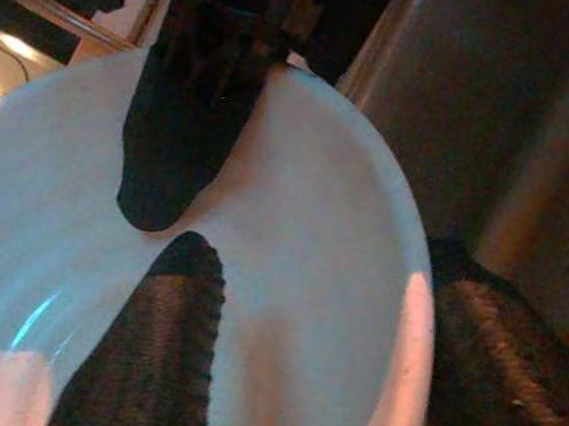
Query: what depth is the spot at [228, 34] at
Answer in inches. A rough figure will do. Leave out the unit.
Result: 5
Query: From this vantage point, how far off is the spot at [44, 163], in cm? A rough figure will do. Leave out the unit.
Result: 16
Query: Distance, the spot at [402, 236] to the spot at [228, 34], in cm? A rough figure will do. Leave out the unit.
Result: 6
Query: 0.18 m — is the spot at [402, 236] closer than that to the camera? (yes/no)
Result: Yes.
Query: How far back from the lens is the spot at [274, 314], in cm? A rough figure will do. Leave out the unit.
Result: 13
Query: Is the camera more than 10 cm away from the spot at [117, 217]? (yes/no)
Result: Yes.
